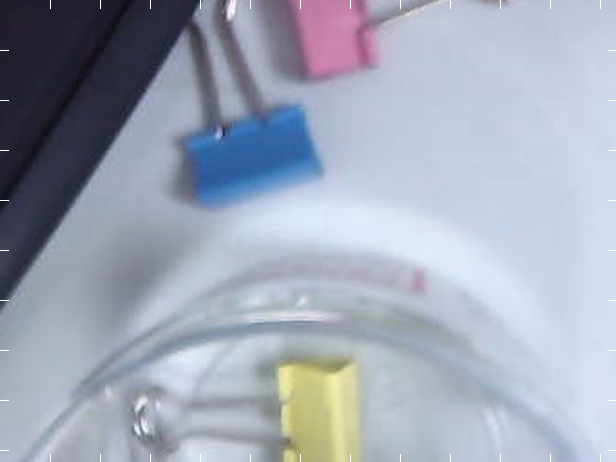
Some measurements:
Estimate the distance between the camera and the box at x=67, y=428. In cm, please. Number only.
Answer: 18.1
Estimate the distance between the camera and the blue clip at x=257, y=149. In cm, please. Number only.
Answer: 16.6
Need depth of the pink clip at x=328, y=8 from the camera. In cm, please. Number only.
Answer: 16.1
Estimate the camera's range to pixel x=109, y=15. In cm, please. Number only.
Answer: 15.2
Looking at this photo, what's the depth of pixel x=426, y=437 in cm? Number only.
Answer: 17.2
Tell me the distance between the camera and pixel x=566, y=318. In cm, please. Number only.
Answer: 16.7
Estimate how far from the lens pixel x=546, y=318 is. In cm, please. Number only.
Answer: 16.7
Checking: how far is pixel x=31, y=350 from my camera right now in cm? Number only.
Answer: 18.1
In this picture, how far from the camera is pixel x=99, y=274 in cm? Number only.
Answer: 17.7
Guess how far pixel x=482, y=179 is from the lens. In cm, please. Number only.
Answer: 16.5
